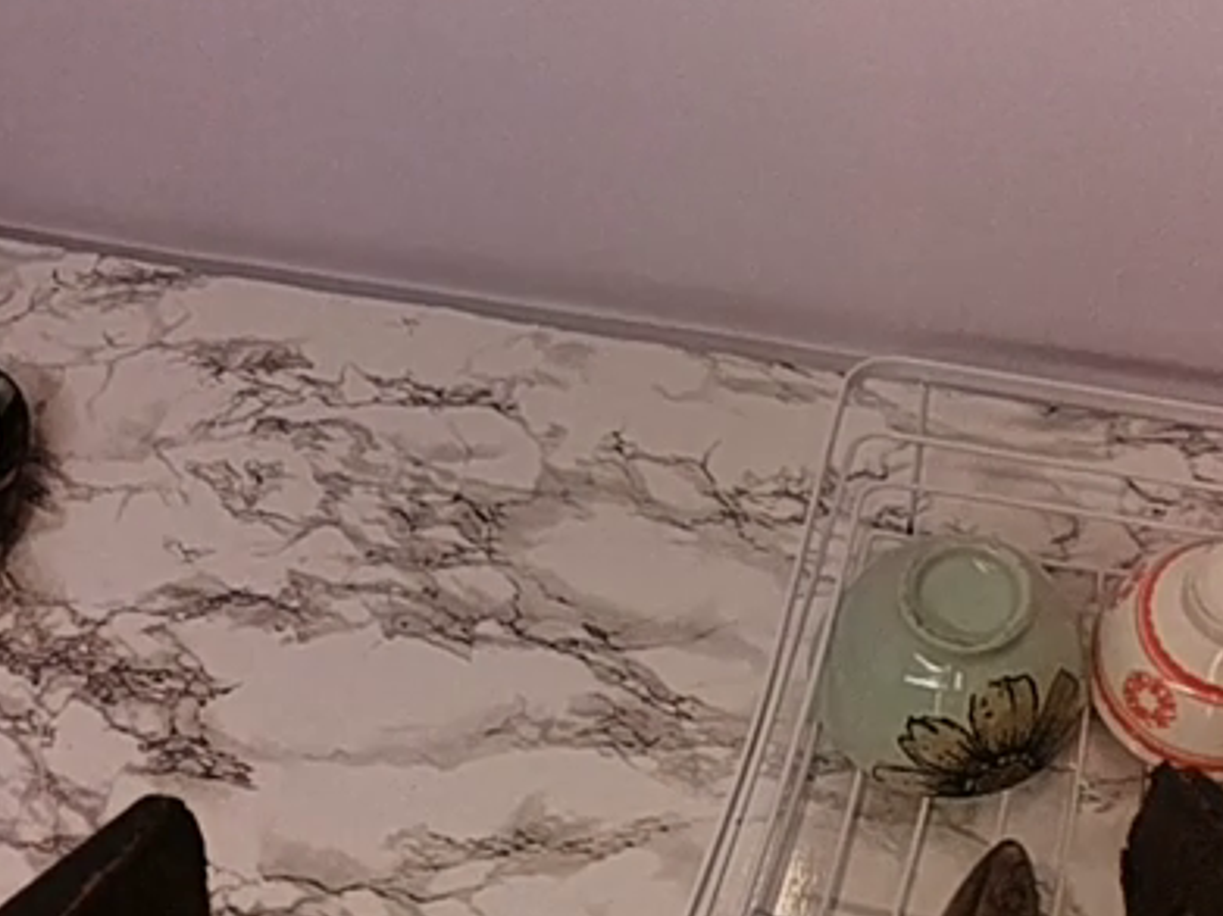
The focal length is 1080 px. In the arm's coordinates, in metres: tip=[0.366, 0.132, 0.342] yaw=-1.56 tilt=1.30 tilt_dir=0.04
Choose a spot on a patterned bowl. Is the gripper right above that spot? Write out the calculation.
Patterned bowl: pixel (1208, 648)
Spot straight below the gripper: below the picture
Error right in the picture ≈ 0.194 m
Error up in the picture ≈ 0.153 m
Picture right, in the arm's axes = (cos(yaw), sin(yaw)) = (cos(-1.56), sin(-1.56)) = (0.011, -1.000)
Picture up, in the arm's axes = (-sin(yaw), cos(yaw)) = (1.000, 0.011)
Move = error right * picture right + error up * picture up = 0.194 * (0.011, -1.000) + 0.153 * (1.000, 0.011) = (0.155, -0.192) m
New position = tip + move = (0.366, 0.132) + (0.155, -0.192) = (0.521, -0.060) m
Distance to move = sqrt(0.155^2 + (-0.192)^2) = 0.247 m
Lined up (within 0.02 m)? 0.247 >= 0.02, so no
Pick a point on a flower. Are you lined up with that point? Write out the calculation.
Flower: pixel (1011, 733)
Spot straight below the gripper: below the picture
Error right in the picture ≈ 0.113 m
Error up in the picture ≈ 0.139 m
Picture right, in the arm's axes = (cos(yaw), sin(yaw)) = (cos(-1.56), sin(-1.56)) = (0.011, -1.000)
Picture up, in the arm's axes = (-sin(yaw), cos(yaw)) = (1.000, 0.011)
Move = error right * picture right + error up * picture up = 0.113 * (0.011, -1.000) + 0.139 * (1.000, 0.011) = (0.140, -0.111) m
New position = tip + move = (0.366, 0.132) + (0.140, -0.111) = (0.506, 0.021) m
Distance to move = sqrt(0.140^2 + (-0.111)^2) = 0.179 m
Lined up (within 0.02 m)? 0.179 >= 0.02, so no
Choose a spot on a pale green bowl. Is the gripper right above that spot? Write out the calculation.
Pale green bowl: pixel (958, 664)
Spot straight below the gripper: below the picture
Error right in the picture ≈ 0.092 m
Error up in the picture ≈ 0.160 m
Picture right, in the arm's axes = (cos(yaw), sin(yaw)) = (cos(-1.56), sin(-1.56)) = (0.011, -1.000)
Picture up, in the arm's axes = (-sin(yaw), cos(yaw)) = (1.000, 0.011)
Move = error right * picture right + error up * picture up = 0.092 * (0.011, -1.000) + 0.160 * (1.000, 0.011) = (0.161, -0.090) m
New position = tip + move = (0.366, 0.132) + (0.161, -0.090) = (0.527, 0.042) m
Distance to move = sqrt(0.161^2 + (-0.090)^2) = 0.184 m
Lined up (within 0.02 m)? 0.184 >= 0.02, so no
